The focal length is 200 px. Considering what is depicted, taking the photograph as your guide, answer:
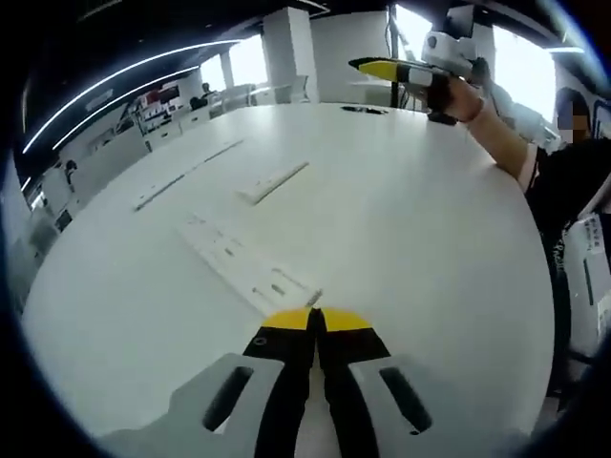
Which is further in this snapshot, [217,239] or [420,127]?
[420,127]

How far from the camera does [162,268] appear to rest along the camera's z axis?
0.17 metres

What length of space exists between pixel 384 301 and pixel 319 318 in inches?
2.11

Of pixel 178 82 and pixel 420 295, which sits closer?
pixel 420 295

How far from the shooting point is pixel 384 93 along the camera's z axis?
2437 millimetres

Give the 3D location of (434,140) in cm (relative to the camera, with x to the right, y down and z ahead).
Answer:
(27.0, -18.8, 37.1)

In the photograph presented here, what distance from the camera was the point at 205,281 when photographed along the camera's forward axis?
0.16 meters

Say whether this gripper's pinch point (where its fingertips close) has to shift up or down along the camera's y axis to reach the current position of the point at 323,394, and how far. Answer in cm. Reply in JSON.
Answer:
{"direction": "down", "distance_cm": 5.0}

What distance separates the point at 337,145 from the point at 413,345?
13.28 inches

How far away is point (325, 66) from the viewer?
3775mm

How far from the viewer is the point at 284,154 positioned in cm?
34.5

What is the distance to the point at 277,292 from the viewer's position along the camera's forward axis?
0.15 meters

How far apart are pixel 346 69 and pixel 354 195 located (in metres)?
4.97

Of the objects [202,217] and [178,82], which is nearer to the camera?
[202,217]

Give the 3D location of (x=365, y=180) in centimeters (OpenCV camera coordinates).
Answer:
(6.5, -5.6, 25.3)

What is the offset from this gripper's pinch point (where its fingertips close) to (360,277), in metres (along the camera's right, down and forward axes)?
(0.038, -0.010, 0.026)

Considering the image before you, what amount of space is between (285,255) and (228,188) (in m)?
0.17

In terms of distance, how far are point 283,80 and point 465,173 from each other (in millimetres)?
4884

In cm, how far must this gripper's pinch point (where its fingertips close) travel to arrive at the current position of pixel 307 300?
1.5

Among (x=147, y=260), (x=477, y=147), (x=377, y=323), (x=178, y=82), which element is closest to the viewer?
(x=377, y=323)

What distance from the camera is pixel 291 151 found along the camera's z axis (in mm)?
351

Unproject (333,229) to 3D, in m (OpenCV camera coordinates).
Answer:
(0.018, 0.005, 0.192)

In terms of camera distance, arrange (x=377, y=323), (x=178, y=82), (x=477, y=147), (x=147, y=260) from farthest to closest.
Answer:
1. (x=178, y=82)
2. (x=477, y=147)
3. (x=147, y=260)
4. (x=377, y=323)

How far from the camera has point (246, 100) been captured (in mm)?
2768

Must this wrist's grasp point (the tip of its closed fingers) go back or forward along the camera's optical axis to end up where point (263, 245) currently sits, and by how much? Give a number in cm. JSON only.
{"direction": "forward", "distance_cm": 5.8}

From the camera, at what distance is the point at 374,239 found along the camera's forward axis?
0.584 feet

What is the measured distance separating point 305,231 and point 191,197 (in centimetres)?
20.6
